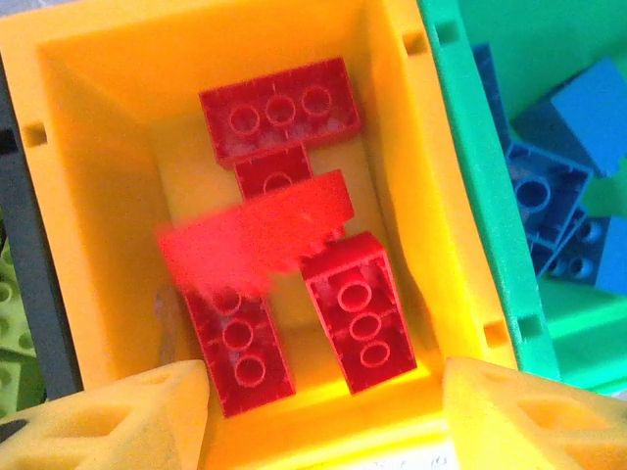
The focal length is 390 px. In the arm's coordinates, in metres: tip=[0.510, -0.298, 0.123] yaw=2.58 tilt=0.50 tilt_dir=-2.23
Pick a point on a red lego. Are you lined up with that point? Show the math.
Red lego: at (349, 281)
Going straight down, the gripper lands at: (313, 318)
Error right in the image ≈ 0.014 m
Error up in the image ≈ 0.019 m
Image right, in the arm's axes = (cos(yaw), sin(yaw)) = (cos(2.58), sin(2.58)) = (-0.846, 0.533)
Image up, in the arm's axes = (-sin(yaw), cos(yaw)) = (-0.533, -0.846)
Move = error right × image right + error up × image up = 0.014 × (-0.846, 0.533) + 0.019 × (-0.533, -0.846) = (-0.022, -0.009) m
New position = tip + move = (0.510, -0.298) + (-0.022, -0.009) = (0.488, -0.307) m
Length of the move = √((-0.022)² + (-0.009)²) = 0.024 m
Lined up (within 0.02 m)? 0.024 ≥ 0.02, so no
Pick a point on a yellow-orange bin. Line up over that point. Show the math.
Yellow-orange bin: at (108, 75)
Going straight down, the gripper lands at: (313, 318)
Error right in the image ≈ -0.071 m
Error up in the image ≈ 0.091 m
Image right, in the arm's axes = (cos(yaw), sin(yaw)) = (cos(2.58), sin(2.58)) = (-0.846, 0.533)
Image up, in the arm's axes = (-sin(yaw), cos(yaw)) = (-0.533, -0.846)
Move = error right × image right + error up × image up = -0.071 × (-0.846, 0.533) + 0.091 × (-0.533, -0.846) = (0.012, -0.115) m
New position = tip + move = (0.510, -0.298) + (0.012, -0.115) = (0.522, -0.413) m
Length of the move = √(0.012² + (-0.115)²) = 0.116 m
Lined up before the move (within 0.02 m)? 0.116 ≥ 0.02, so no
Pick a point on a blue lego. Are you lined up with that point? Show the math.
Blue lego: at (593, 259)
Going straight down, the gripper lands at: (313, 318)
Error right in the image ≈ 0.119 m
Error up in the image ≈ 0.028 m
Image right, in the arm's axes = (cos(yaw), sin(yaw)) = (cos(2.58), sin(2.58)) = (-0.846, 0.533)
Image up, in the arm's axes = (-sin(yaw), cos(yaw)) = (-0.533, -0.846)
Move = error right × image right + error up × image up = 0.119 × (-0.846, 0.533) + 0.028 × (-0.533, -0.846) = (-0.116, 0.040) m
New position = tip + move = (0.510, -0.298) + (-0.116, 0.040) = (0.394, -0.258) m
Length of the move = √((-0.116)² + 0.040²) = 0.123 m
Lined up (within 0.02 m)? 0.123 ≥ 0.02, so no
